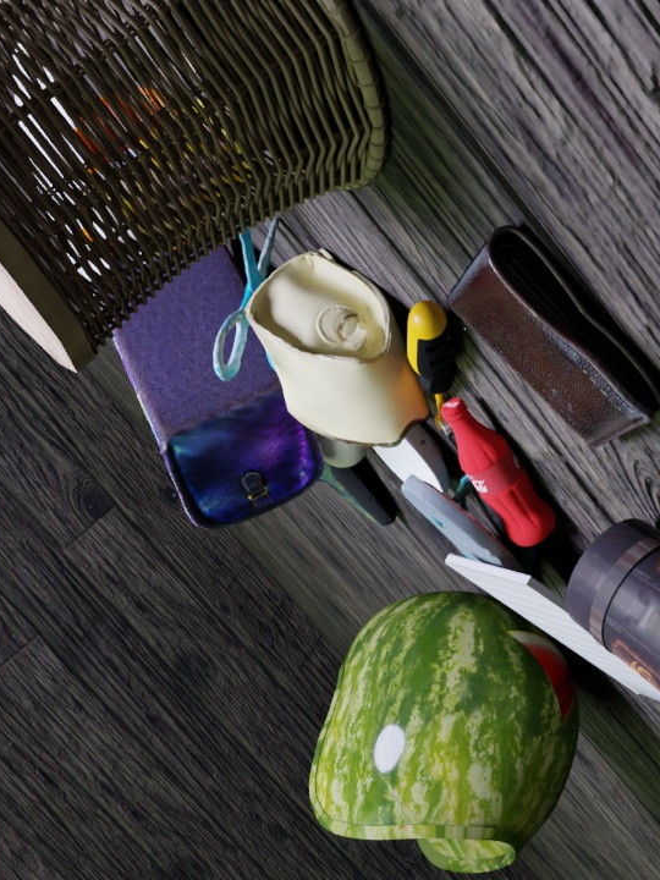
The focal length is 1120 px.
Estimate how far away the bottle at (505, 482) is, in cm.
77.1
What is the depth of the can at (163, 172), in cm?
75.5
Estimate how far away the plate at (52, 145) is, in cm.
106.5
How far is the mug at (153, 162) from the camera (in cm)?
83.1
